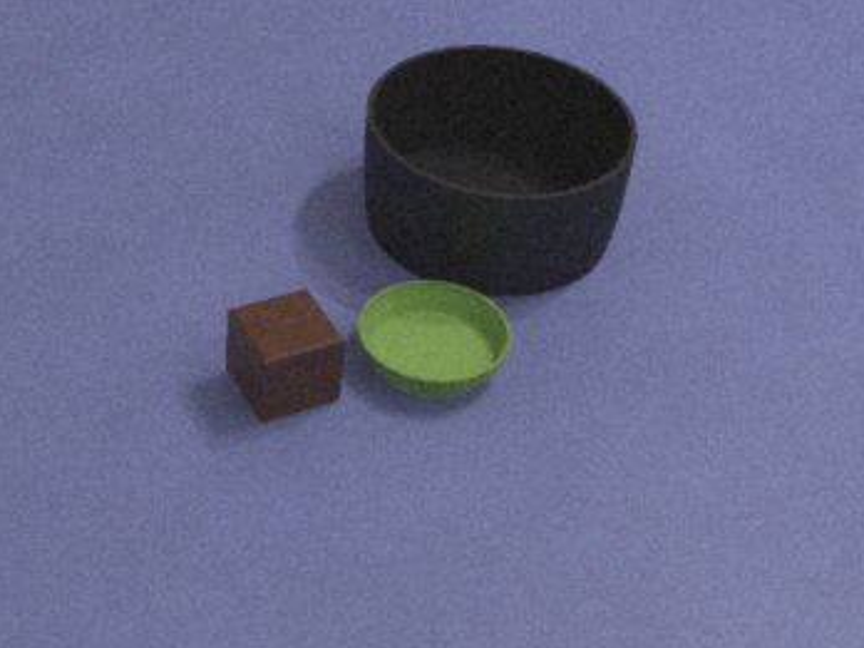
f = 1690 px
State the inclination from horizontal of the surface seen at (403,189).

89 deg.

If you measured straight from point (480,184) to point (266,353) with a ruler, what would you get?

16.0 centimetres.

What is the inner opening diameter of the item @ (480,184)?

9.9 centimetres.

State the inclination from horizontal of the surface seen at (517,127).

84 deg.

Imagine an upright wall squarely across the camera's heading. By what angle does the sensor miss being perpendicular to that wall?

50 deg.

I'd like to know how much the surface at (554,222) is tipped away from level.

89 deg.

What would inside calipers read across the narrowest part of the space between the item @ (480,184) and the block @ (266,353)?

5.8 centimetres.

